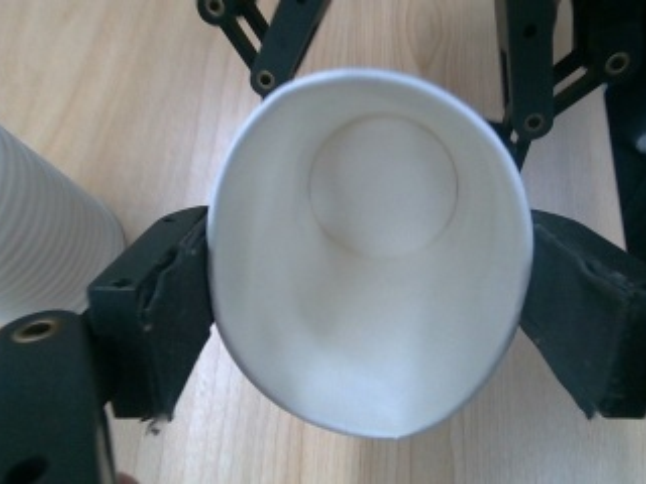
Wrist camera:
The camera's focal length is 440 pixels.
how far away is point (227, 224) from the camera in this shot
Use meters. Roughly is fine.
0.10
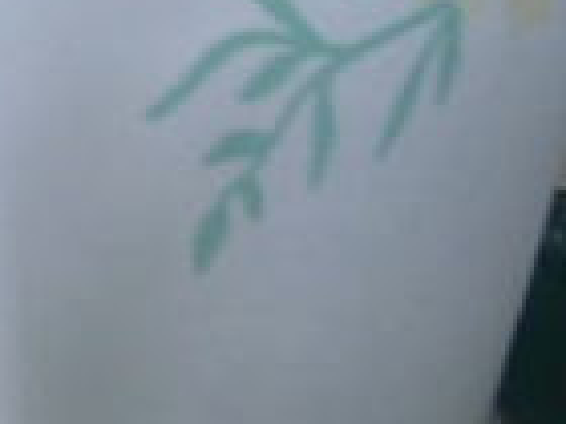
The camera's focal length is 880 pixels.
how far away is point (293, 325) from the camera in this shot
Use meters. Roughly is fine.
0.07
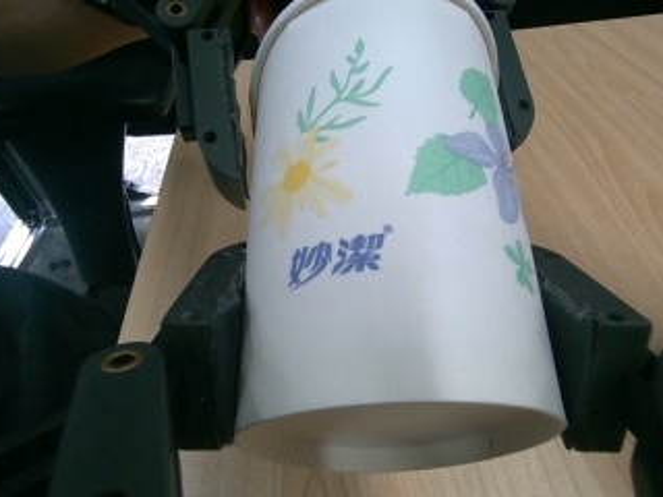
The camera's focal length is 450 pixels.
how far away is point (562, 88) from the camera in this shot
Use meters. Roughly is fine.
0.40
